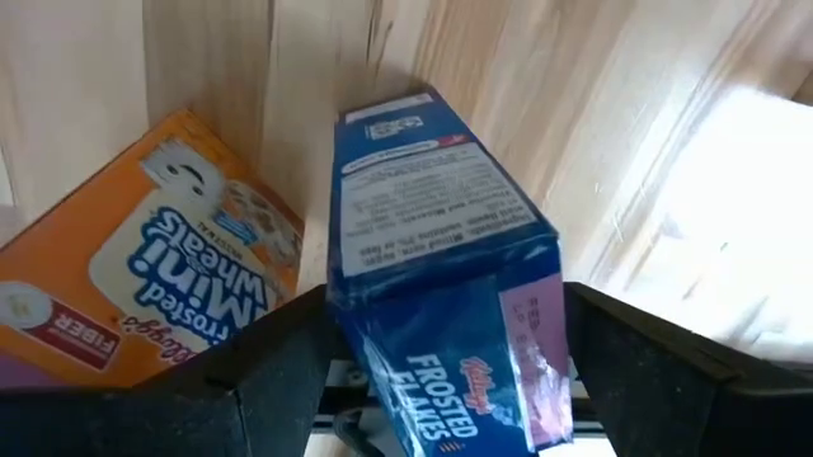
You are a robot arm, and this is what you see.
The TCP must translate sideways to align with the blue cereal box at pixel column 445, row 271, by 0.5 cm to the left.
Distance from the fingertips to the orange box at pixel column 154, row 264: 7.8 cm.
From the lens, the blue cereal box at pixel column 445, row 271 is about 7.3 cm away.
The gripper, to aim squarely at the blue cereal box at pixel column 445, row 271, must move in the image up.
